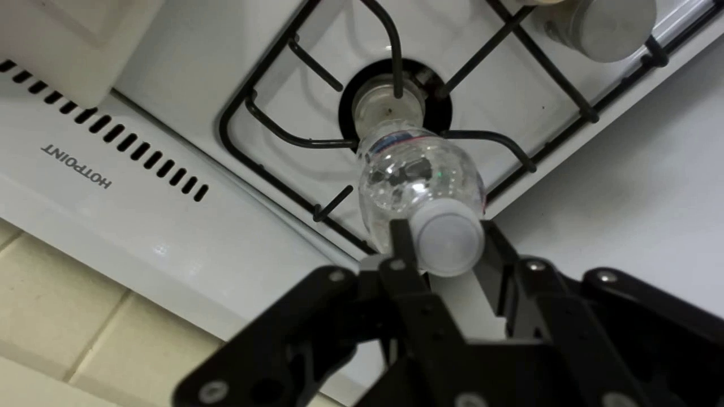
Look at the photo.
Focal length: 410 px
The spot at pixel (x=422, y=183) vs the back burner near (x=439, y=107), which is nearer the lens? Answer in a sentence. Of the spot at pixel (x=422, y=183) and the back burner near (x=439, y=107), the camera is closer to the spot at pixel (x=422, y=183).
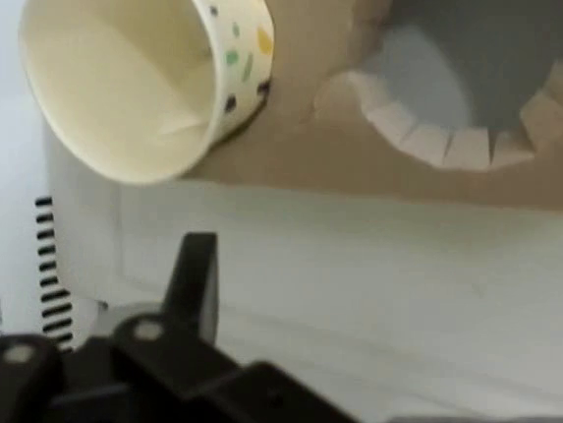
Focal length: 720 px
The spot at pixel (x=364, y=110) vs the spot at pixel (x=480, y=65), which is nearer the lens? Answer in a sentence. Of the spot at pixel (x=364, y=110) and the spot at pixel (x=480, y=65), the camera is closer to the spot at pixel (x=364, y=110).
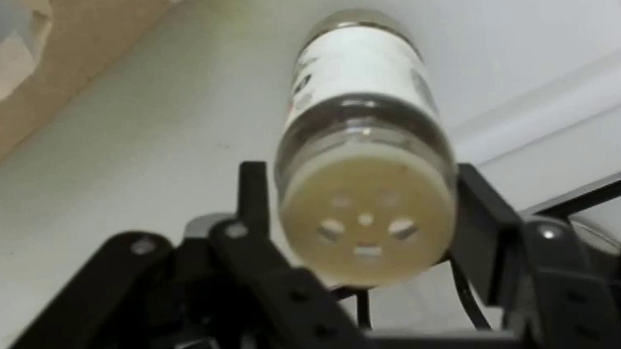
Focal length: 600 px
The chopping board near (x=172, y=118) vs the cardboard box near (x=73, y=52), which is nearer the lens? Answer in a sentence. Of the chopping board near (x=172, y=118) and the cardboard box near (x=73, y=52), the camera is closer to the cardboard box.
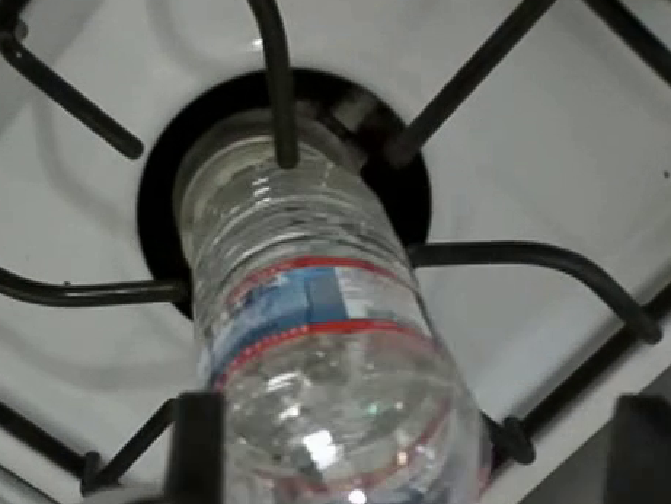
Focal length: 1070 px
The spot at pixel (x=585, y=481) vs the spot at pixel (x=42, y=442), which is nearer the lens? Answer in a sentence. Of the spot at pixel (x=585, y=481) and the spot at pixel (x=42, y=442), the camera is closer to the spot at pixel (x=42, y=442).
